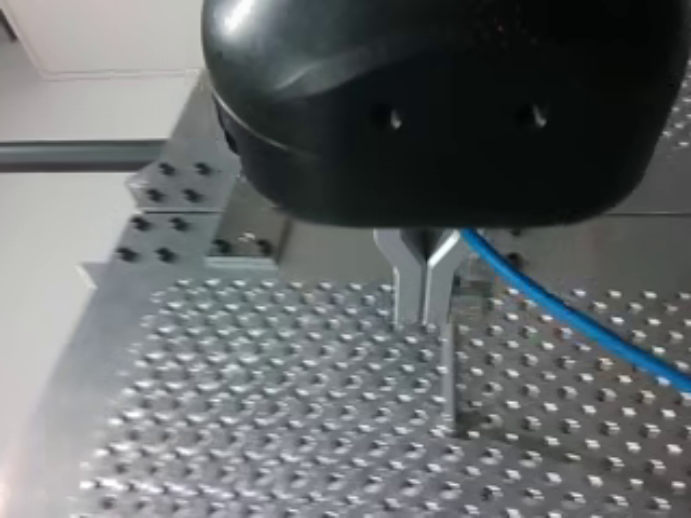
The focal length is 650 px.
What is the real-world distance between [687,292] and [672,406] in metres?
0.081

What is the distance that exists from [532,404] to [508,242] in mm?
121

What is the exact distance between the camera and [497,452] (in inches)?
13.41

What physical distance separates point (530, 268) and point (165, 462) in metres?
0.248

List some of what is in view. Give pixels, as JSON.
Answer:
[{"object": "cable", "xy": [640, 357]}]

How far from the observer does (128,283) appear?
1.507 feet

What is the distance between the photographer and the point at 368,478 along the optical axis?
342 millimetres

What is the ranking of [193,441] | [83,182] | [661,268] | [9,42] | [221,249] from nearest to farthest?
[193,441] < [661,268] < [221,249] < [83,182] < [9,42]

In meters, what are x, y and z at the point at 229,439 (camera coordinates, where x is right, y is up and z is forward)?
(-0.065, -0.102, 0.370)

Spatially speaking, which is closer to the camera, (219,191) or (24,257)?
(219,191)

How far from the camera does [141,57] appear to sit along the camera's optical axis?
1.870 meters

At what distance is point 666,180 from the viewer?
449mm

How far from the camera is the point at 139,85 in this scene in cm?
190.7

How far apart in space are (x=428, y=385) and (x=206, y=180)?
25.3cm

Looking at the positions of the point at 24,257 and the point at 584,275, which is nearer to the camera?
the point at 584,275

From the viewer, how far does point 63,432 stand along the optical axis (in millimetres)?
388

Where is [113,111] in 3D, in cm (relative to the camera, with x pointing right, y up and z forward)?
(-63.4, 40.4, 184.5)

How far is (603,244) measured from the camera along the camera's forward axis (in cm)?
42.0
